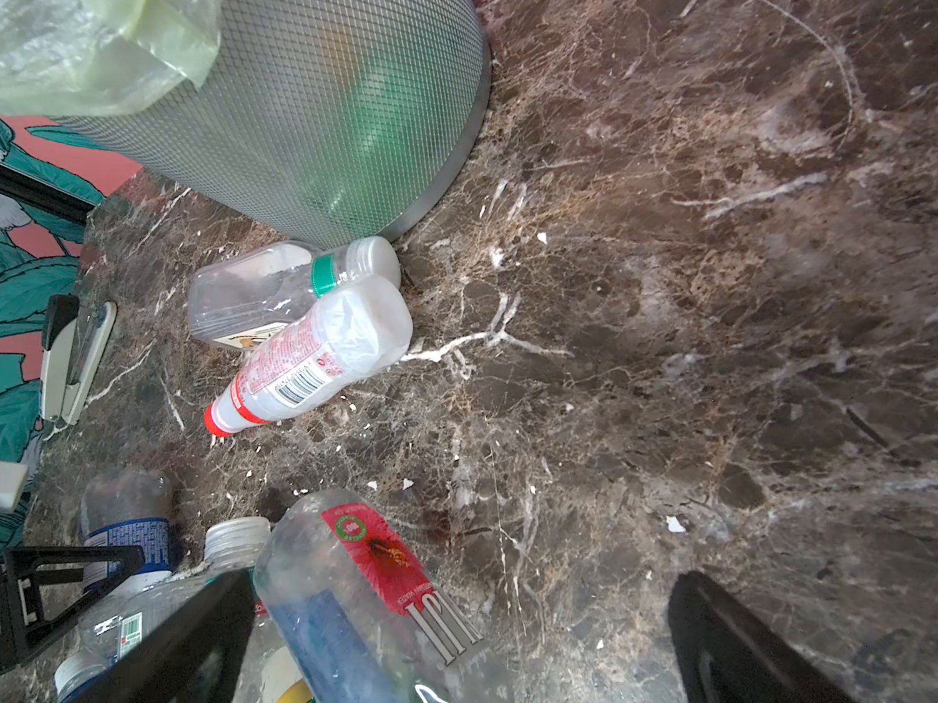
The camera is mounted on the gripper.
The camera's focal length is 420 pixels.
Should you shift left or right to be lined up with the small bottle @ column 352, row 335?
left
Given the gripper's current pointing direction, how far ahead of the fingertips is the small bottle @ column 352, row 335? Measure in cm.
15.3
